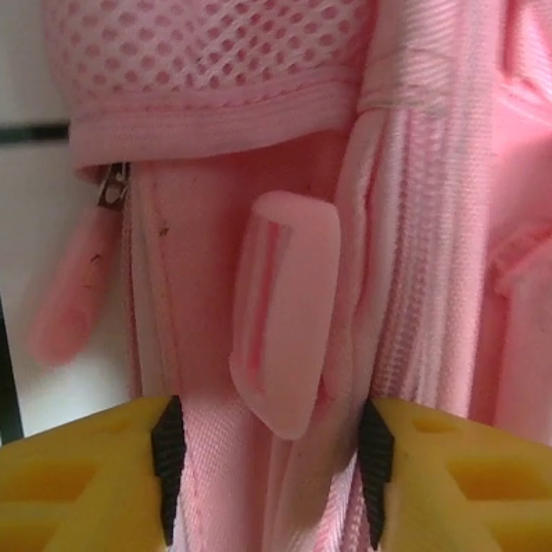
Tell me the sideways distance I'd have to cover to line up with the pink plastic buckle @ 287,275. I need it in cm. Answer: Right by 0.2 cm
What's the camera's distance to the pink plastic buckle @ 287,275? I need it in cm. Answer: About 8.6 cm
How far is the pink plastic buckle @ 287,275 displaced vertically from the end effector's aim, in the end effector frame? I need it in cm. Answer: Up by 2.7 cm
